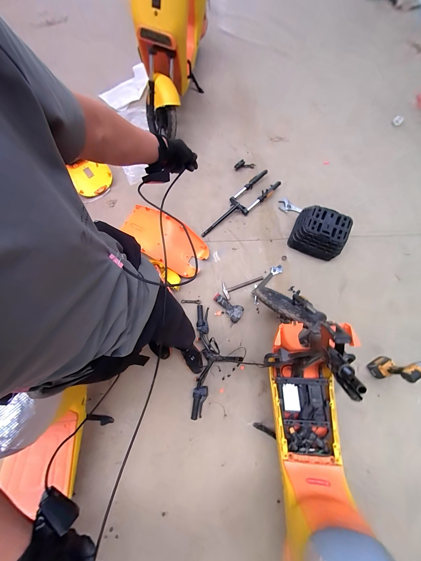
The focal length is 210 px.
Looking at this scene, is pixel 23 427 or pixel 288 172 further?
pixel 288 172

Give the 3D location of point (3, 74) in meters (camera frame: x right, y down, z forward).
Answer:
(-0.164, -0.163, 0.164)

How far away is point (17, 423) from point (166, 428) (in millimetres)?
788

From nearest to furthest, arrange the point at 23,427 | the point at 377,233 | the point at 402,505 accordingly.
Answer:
1. the point at 23,427
2. the point at 402,505
3. the point at 377,233

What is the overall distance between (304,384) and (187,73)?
2107mm

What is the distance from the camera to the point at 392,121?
5.569 ft

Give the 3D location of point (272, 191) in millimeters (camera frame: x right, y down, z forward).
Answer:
(454, -648, 1510)

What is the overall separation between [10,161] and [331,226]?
1.416 metres

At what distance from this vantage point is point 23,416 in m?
0.593

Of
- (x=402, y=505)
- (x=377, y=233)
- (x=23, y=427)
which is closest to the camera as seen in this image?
(x=23, y=427)

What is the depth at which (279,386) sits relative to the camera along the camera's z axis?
1002 mm

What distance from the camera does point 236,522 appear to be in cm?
102.6

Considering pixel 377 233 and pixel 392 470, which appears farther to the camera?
pixel 377 233

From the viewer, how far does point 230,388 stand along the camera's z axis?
1.213 metres

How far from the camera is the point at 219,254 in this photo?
1434 mm

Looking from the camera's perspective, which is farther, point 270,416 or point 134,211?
point 134,211

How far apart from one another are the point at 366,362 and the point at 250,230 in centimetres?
109.4

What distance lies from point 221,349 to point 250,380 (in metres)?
0.246

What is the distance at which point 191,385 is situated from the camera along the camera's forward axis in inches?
46.36

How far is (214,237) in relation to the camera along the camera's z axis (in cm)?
146.7

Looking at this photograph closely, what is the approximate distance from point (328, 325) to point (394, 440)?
1035 millimetres

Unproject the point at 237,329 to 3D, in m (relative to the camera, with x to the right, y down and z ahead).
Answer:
(0.172, 0.304, 1.297)

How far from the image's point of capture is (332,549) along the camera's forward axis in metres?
0.540
